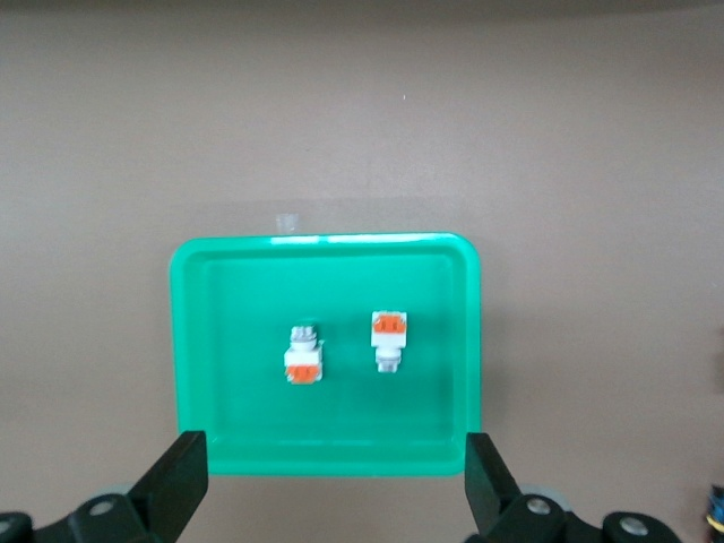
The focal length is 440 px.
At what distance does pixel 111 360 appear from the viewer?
51.6 cm

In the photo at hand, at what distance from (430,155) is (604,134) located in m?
0.187

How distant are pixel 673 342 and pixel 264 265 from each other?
46.2cm

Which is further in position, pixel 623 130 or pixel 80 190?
pixel 80 190

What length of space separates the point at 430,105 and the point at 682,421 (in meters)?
0.448

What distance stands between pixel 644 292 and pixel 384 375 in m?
0.300

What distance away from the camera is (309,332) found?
0.477m

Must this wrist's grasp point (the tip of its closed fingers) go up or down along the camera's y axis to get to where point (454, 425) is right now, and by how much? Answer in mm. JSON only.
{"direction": "down", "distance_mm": 107}

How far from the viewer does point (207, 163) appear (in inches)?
19.36

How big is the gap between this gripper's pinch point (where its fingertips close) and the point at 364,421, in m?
0.357

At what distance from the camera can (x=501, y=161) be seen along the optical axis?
474mm

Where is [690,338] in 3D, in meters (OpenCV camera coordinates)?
(0.357, 0.068, 0.477)

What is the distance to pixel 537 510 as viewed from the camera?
10.2cm

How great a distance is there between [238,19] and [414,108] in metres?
0.217

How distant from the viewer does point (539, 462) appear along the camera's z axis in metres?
0.497

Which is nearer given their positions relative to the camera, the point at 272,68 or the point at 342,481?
the point at 272,68

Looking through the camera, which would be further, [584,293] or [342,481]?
[342,481]

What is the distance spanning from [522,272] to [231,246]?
0.318 meters

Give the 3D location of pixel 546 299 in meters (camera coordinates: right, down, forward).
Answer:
(0.200, 0.025, 0.483)

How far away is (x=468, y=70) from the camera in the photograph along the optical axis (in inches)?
18.45

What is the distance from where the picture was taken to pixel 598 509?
1.630ft

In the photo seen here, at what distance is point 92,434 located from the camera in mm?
524

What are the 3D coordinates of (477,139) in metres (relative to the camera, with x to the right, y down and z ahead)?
(0.122, -0.148, 0.474)

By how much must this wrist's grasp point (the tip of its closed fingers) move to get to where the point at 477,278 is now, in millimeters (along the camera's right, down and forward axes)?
(127, -60, 293)

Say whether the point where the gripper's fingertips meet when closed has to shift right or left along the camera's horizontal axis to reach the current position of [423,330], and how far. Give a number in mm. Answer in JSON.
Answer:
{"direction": "right", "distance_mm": 76}
